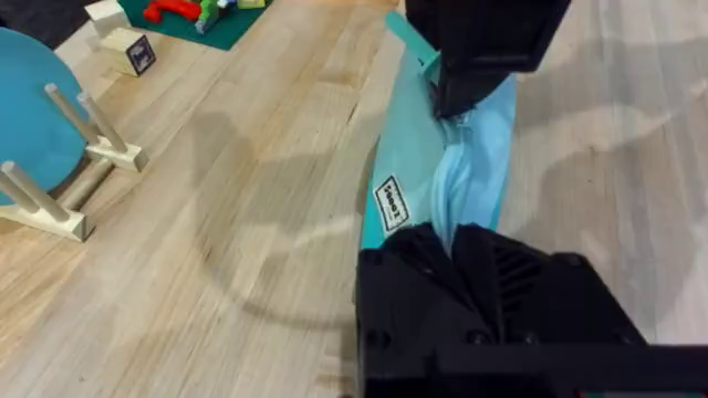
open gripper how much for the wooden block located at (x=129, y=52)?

4.0 cm

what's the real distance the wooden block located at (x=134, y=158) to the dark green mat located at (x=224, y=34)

18.5 cm

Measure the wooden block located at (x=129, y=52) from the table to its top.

2.9 cm

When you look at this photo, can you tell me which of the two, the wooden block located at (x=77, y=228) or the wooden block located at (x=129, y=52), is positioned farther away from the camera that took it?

The wooden block located at (x=129, y=52)

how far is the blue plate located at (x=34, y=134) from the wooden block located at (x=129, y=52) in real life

12.7 cm

